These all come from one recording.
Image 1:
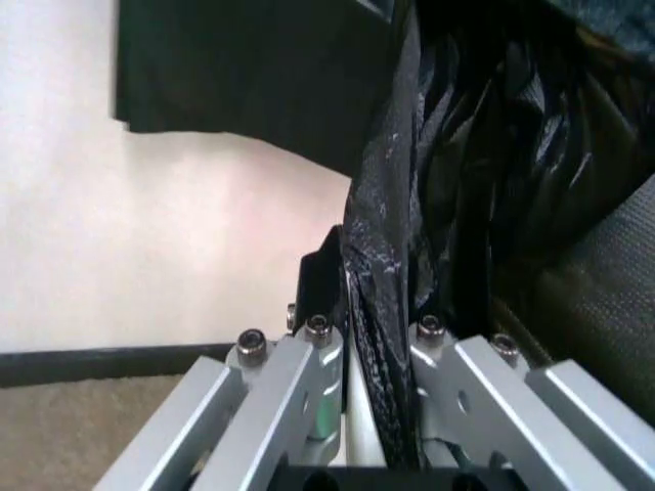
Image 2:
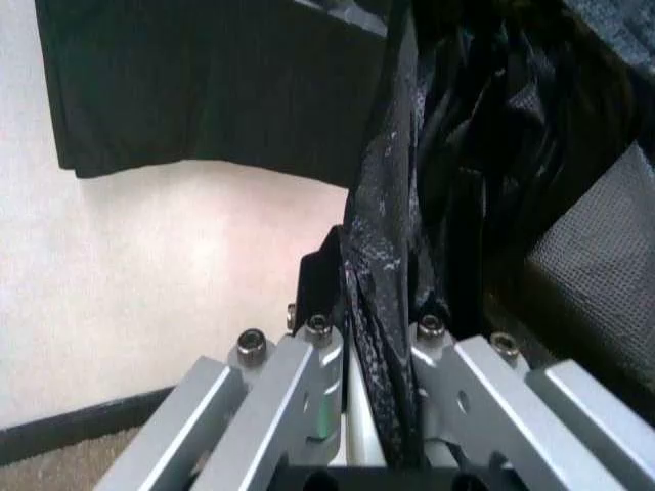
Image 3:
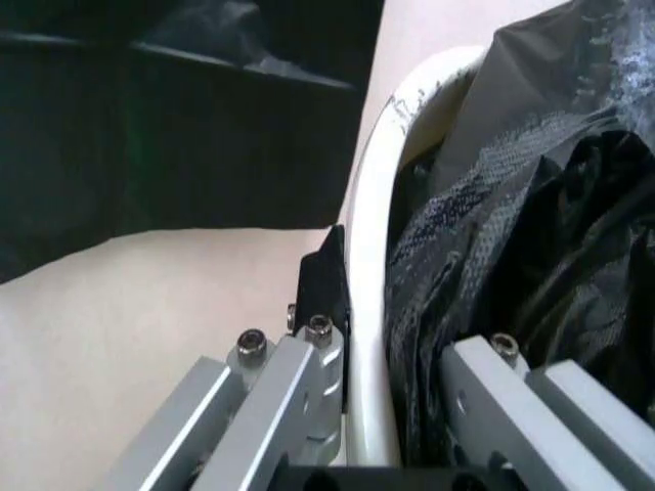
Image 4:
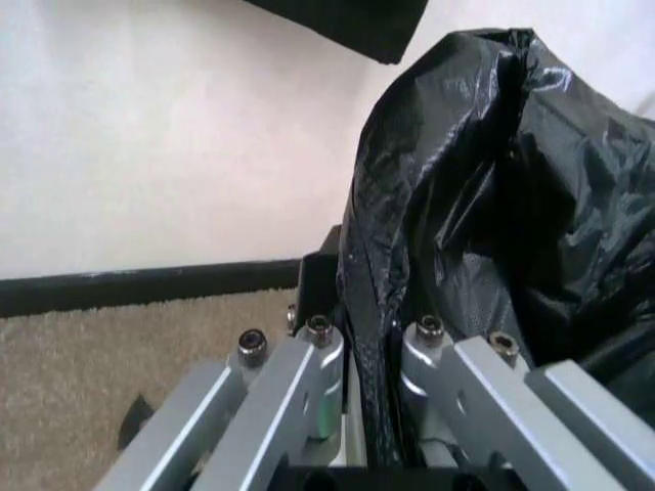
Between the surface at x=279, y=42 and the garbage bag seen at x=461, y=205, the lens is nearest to the garbage bag seen at x=461, y=205.
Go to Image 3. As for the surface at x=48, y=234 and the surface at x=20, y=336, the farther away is the surface at x=20, y=336.
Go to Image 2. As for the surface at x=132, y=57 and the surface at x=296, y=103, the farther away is the surface at x=296, y=103.
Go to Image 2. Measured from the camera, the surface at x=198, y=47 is 9.5 inches away.
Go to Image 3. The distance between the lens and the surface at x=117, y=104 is 9.1 inches.
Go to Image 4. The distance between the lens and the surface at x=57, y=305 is 16.7 inches.
